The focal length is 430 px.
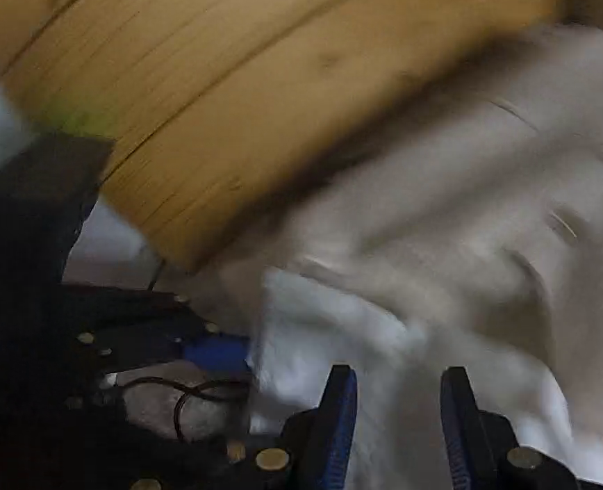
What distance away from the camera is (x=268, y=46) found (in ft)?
0.787

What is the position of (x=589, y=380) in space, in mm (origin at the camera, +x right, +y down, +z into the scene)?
(102, 49, 123)

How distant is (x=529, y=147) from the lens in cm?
18.6

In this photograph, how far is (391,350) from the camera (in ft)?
0.546

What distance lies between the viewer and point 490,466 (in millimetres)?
70

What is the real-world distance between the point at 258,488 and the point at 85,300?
131 mm

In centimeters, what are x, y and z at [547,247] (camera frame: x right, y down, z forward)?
(10.1, 0.0, 15.6)

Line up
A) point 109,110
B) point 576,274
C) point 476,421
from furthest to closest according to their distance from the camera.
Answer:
point 109,110 → point 576,274 → point 476,421

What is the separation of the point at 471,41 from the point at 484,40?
12 mm

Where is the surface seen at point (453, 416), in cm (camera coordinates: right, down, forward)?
(3.4, 4.0, 9.0)

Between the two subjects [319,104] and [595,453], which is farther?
[319,104]

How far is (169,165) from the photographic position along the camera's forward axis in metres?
0.268

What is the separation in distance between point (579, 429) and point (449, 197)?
4.66 inches

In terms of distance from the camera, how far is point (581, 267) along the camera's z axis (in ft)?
0.474

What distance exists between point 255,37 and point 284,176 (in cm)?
9.8

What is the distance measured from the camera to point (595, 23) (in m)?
0.239

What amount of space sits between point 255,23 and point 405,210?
0.143 meters

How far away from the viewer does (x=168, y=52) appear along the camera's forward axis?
0.226 metres

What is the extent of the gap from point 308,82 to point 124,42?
0.119 m

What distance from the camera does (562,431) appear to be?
0.117m

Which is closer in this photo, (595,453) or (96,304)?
(595,453)

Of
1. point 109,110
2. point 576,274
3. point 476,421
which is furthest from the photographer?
point 109,110

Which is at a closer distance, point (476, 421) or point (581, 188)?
point (476, 421)
